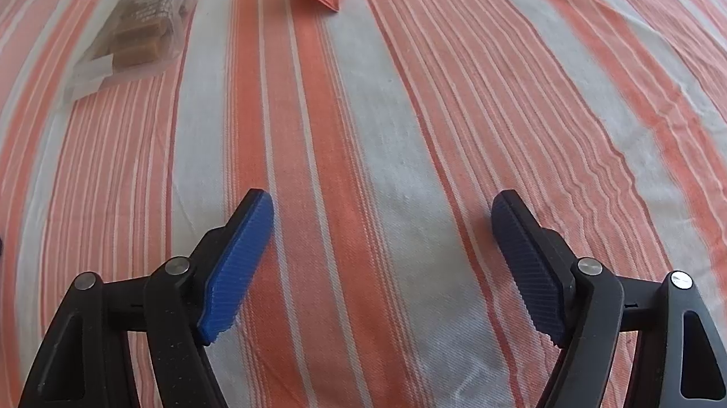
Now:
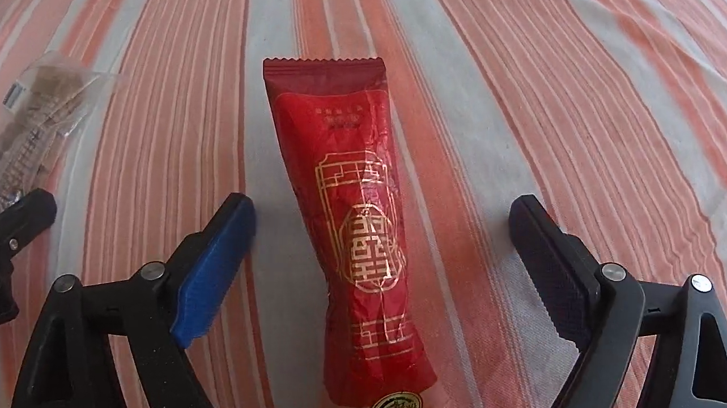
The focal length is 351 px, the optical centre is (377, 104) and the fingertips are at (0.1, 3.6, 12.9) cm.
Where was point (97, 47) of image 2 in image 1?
[77, 37]
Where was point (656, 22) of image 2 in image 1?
out of view
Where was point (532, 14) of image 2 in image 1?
out of view
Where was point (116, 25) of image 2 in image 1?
[94, 17]
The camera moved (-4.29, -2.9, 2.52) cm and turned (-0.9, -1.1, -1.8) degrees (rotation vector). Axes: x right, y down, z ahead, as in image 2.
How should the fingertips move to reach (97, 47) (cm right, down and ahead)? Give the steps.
Same point in image 1: (77, 37)
Lens distortion: too large to triangulate
Depth ≈ 17.8 cm
Right of the camera ≈ -18.9 cm
Down from the camera ≈ -3.8 cm
Offset = (right, down, depth) − fingertips = (-18.9, -3.8, 17.8) − (0.1, 3.6, 12.9) = (-19.0, -7.4, 4.9) cm
Between the fingers? no
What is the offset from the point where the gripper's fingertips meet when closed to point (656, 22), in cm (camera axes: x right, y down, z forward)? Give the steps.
Same point in image 1: out of view, so can't triangulate
Depth ≈ 18.5 cm
Right of the camera ≈ 19.7 cm
Down from the camera ≈ -5.8 cm
Offset = (right, down, depth) − fingertips = (19.7, -5.8, 18.5) − (0.1, 3.6, 12.9) = (19.6, -9.4, 5.6) cm
Between the fingers? no
